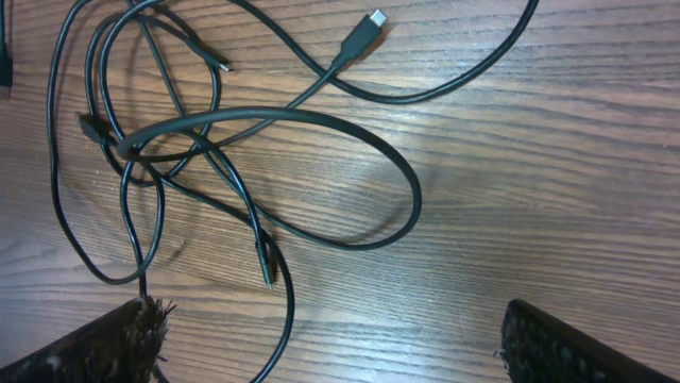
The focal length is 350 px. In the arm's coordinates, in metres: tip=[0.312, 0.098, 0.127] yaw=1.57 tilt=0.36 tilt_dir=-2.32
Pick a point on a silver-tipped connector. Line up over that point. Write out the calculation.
Silver-tipped connector: pixel (378, 17)
Where the gripper would land: (393, 205)
Error right in the image ≈ -0.010 m
Error up in the image ≈ 0.111 m
Image right, in the arm's axes = (cos(yaw), sin(yaw)) = (cos(1.57), sin(1.57)) = (0.001, 1.000)
Image up, in the arm's axes = (-sin(yaw), cos(yaw)) = (-1.000, 0.001)
Move = error right × image right + error up × image up = -0.010 × (0.001, 1.000) + 0.111 × (-1.000, 0.001) = (-0.111, -0.010) m
Goal = tip + move = (0.312, 0.098) + (-0.111, -0.010) = (0.201, 0.088) m
Distance to move = √((-0.111)² + (-0.010)²) = 0.111 m
Lined up before the move (within 0.02 m)? 0.111 ≥ 0.02, so no
